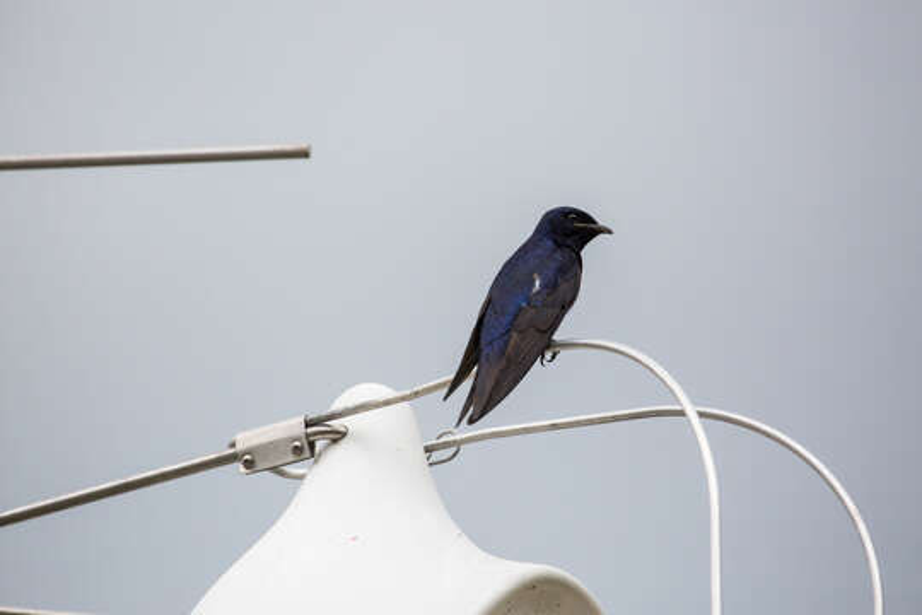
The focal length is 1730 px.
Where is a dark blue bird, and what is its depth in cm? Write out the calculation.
Position in the image: (525, 308)
Edges: (456, 426), (579, 210)
Apparent span = √((579 - 456)² + (426 - 210)²) = 249 px
Real span ≈ 19.7 cm
Depth = focal length × real span / apparent span = 1730 × 19.7 / 249 = 136.9 cm
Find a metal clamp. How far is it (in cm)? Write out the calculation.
Position in the image: (280, 445)
Edges: (238, 455), (345, 427)
Apparent span = √((345 - 238)² + (455 - 427)²) = 111 px
Real span ≈ 7.5 cm
Depth = focal length × real span / apparent span = 1730 × 7.5 / 111 = 116.9 cm
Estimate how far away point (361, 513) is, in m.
1.100
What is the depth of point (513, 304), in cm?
136.8
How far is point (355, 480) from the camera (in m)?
1.128
